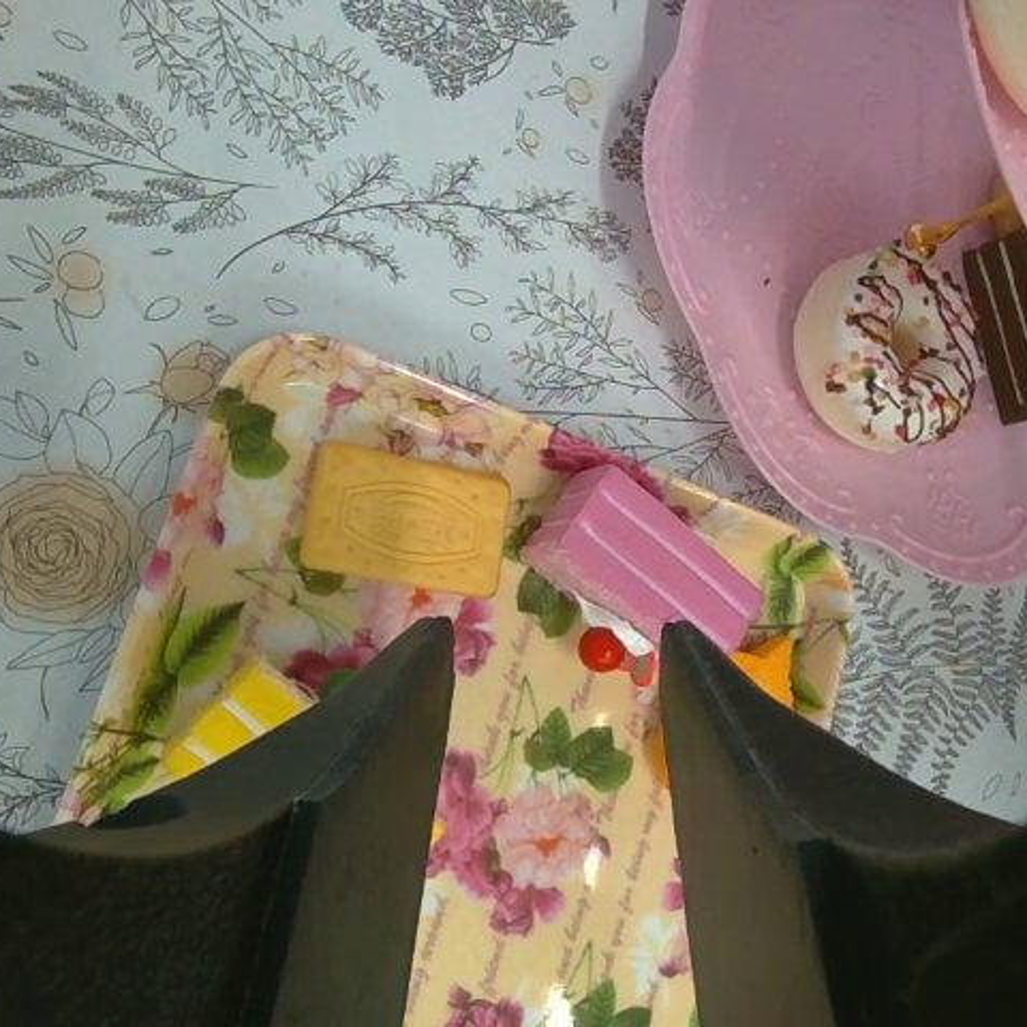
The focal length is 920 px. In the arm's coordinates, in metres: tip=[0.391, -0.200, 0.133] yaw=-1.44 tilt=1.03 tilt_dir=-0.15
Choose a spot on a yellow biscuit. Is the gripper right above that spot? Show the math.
Yellow biscuit: pixel (405, 514)
Where the gripper would land: (376, 626)
Offset right in the image ≈ 0.004 m
Offset up in the image ≈ 0.031 m
Image right, in the arm's axes = (cos(yaw), sin(yaw)) = (cos(-1.44), sin(-1.44)) = (0.130, -0.991)
Image up, in the arm's axes = (-sin(yaw), cos(yaw)) = (0.991, 0.130)
Move = offset right × image right + offset up × image up = 0.004 × (0.130, -0.991) + 0.031 × (0.991, 0.130) = (0.031, 0.000) m
Goal = tip + move = (0.391, -0.200) + (0.031, 0.000) = (0.422, -0.200) m
Distance to move = √(0.031² + 0.000²) = 0.031 m
Lined up (within 0.02 m)? 0.031 ≥ 0.02, so no
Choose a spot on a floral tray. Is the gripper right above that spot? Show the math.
Floral tray: pixel (550, 936)
Where the gripper would land: (376, 626)
Offset right in the image ≈ 0.053 m
Offset up in the image ≈ -0.092 m
Image right, in the arm's axes = (cos(yaw), sin(yaw)) = (cos(-1.44), sin(-1.44)) = (0.130, -0.991)
Image up, in the arm's axes = (-sin(yaw), cos(yaw)) = (0.991, 0.130)
Move = offset right × image right + offset up × image up = 0.053 × (0.130, -0.991) + (-0.092) × (0.991, 0.130) = (-0.084, -0.064) m
Goal = tip + move = (0.391, -0.200) + (-0.084, -0.064) = (0.307, -0.264) m
Distance to move = √((-0.084)² + (-0.064)²) = 0.106 m
Lined up (within 0.02 m)? 0.106 ≥ 0.02, so no
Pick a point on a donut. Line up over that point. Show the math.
Donut: pixel (884, 322)
Where the gripper would land: (376, 626)
Offset right in the image ≈ 0.153 m
Offset up in the image ≈ 0.098 m
Image right, in the arm's axes = (cos(yaw), sin(yaw)) = (cos(-1.44), sin(-1.44)) = (0.130, -0.991)
Image up, in the arm's axes = (-sin(yaw), cos(yaw)) = (0.991, 0.130)
Move = offset right × image right + offset up × image up = 0.153 × (0.130, -0.991) + 0.098 × (0.991, 0.130) = (0.117, -0.139) m
Goal = tip + move = (0.391, -0.200) + (0.117, -0.139) = (0.508, -0.339) m
Distance to move = √(0.117² + (-0.139)²) = 0.182 m
Lined up before moving (within 0.02 m)? 0.182 ≥ 0.02, so no
